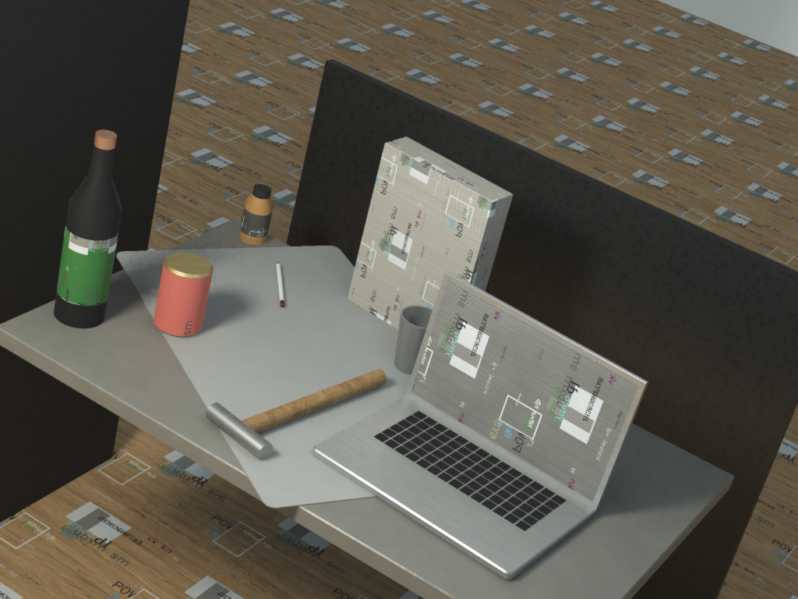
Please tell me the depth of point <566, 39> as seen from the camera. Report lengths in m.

6.04 m.

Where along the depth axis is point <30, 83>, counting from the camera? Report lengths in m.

2.46 m.

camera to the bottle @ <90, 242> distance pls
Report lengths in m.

2.31 m.

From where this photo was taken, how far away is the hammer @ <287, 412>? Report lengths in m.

2.27 m.

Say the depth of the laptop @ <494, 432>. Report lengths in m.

2.32 m.

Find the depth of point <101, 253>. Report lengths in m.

2.33 m.

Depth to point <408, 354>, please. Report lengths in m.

2.46 m.

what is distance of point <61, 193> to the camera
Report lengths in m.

2.65 m.

